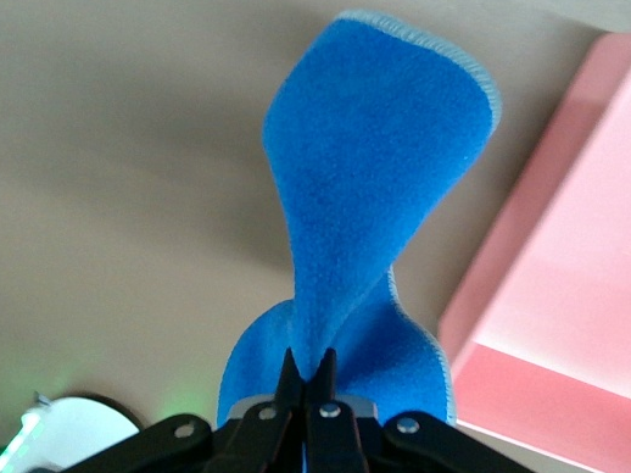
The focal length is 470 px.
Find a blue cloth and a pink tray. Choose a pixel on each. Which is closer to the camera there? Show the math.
Blue cloth: at (384, 112), depth ≈ 15.8 cm
Pink tray: at (585, 324), depth ≈ 44.0 cm
Compare the depths: 15.8 < 44.0
Answer: blue cloth
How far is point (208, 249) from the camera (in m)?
0.470
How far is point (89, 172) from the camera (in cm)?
45.4
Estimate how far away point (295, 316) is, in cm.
14.2
